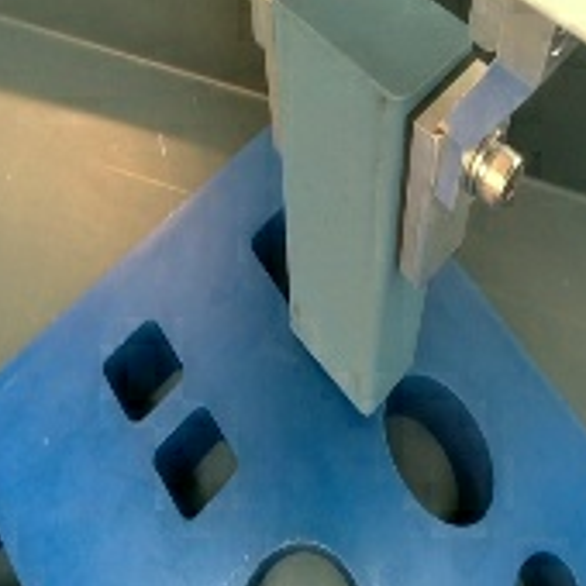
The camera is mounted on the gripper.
**Question:** What's the distance from my viewpoint to the spot at (101, 167)? (Unit: centimeters) Answer in JSON.
**Answer:** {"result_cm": 28.7}

**Question:** Can you tell how far the spot at (105, 294) is from the camera? (Unit: centimeters) Answer in JSON.
**Answer:** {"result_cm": 21.1}

**Question:** Find the depth of the spot at (187, 15). (Unit: centimeters) Answer in JSON.
**Answer:** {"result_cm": 28.2}

**Question:** What is the Euclidean distance between the spot at (187, 15) and the spot at (194, 84)? (Unit: centimeters) Answer in JSON.
**Answer:** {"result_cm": 2.8}

